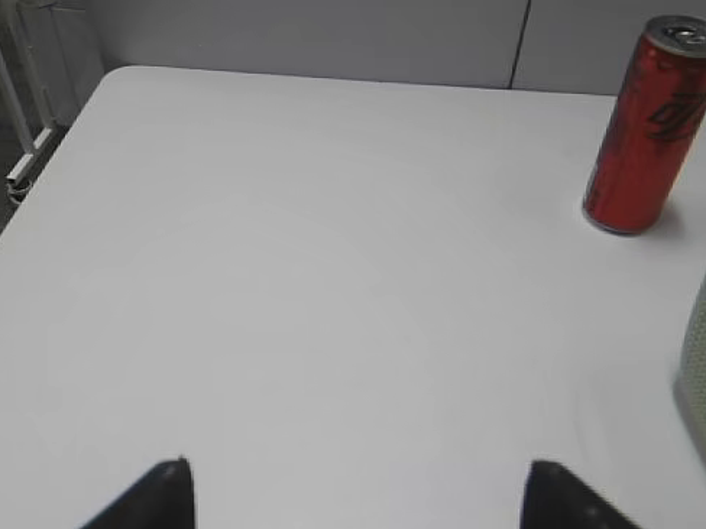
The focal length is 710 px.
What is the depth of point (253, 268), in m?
0.51
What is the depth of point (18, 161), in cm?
174.3
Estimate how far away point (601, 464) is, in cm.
40.4
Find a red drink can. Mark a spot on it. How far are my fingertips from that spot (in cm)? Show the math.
Where the fingertips would meet: at (356, 518), depth ≈ 12.0 cm
Red drink can: at (679, 61), depth ≈ 43.3 cm
Forward = object depth - fingertip depth = 43.3 - 12.0 = 31.3 cm
Right of the fingertips ≈ 20.1 cm
Down from the fingertips ≈ -19.3 cm
Total distance = √(forward² + right² + down²) = √(31.3² + 20.1² + (-19.3)²) = 41.9 cm
